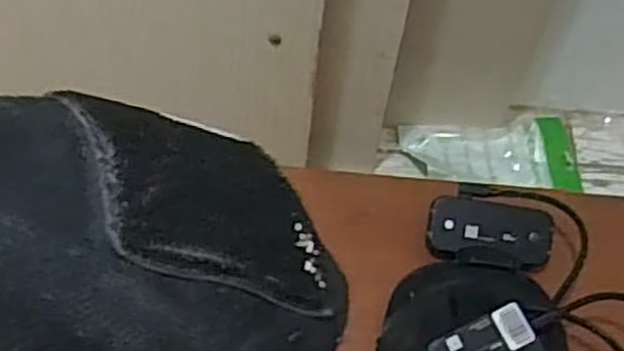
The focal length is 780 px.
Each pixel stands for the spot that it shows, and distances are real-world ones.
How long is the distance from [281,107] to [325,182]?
0.085m

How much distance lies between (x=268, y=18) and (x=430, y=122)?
0.286 m

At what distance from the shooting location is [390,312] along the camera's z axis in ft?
2.095

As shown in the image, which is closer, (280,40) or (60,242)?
(60,242)

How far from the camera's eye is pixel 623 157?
2.729ft

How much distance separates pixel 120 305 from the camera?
0.114m

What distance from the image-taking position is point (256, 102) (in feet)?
2.155

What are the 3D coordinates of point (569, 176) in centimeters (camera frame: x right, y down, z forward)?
(26.3, 0.1, 80.4)

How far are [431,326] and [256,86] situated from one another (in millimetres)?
238

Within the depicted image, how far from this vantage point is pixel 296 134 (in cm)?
68.8

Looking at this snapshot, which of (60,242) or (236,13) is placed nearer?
(60,242)

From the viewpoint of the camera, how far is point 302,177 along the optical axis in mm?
707

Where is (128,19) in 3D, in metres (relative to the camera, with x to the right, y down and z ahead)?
(-0.139, -0.118, 0.586)

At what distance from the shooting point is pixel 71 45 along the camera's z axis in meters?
0.609

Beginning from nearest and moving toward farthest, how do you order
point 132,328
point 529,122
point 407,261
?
point 132,328 → point 407,261 → point 529,122

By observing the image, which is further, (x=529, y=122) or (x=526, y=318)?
(x=529, y=122)

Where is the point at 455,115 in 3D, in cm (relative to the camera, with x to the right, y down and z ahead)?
(14.9, -6.3, 81.2)

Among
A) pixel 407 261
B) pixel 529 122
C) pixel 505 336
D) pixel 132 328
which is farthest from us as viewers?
pixel 529 122

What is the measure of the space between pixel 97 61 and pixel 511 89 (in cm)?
40.9

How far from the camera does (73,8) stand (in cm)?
58.2

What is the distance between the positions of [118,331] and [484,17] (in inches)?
25.15

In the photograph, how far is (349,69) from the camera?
2.191 feet

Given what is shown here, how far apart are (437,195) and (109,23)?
30.9 centimetres
